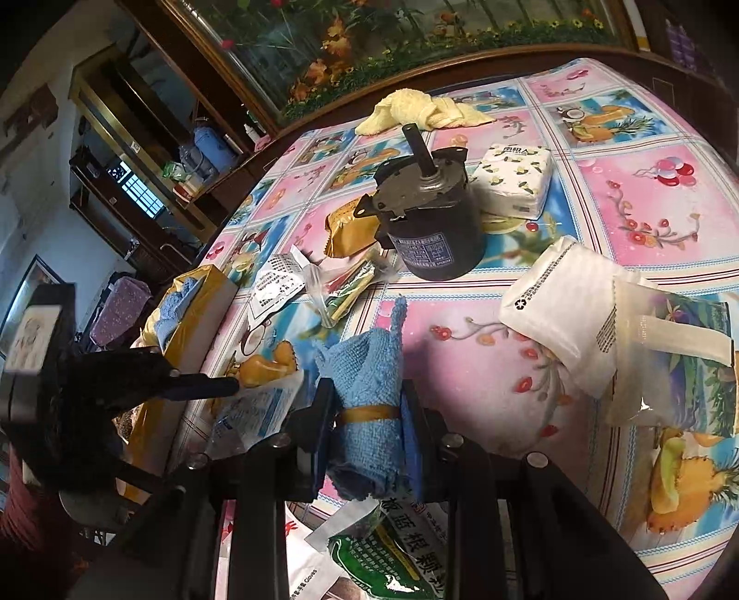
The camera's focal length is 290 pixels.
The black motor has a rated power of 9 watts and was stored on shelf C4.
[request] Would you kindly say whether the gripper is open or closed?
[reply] Closed on a rolled blue cloth
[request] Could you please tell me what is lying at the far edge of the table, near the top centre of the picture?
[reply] A yellow towel
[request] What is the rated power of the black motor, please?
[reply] 9 watts
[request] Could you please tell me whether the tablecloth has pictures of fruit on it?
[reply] Yes, the tablecloth has pictures of fruit on it.
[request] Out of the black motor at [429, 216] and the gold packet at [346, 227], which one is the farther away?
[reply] gold packet
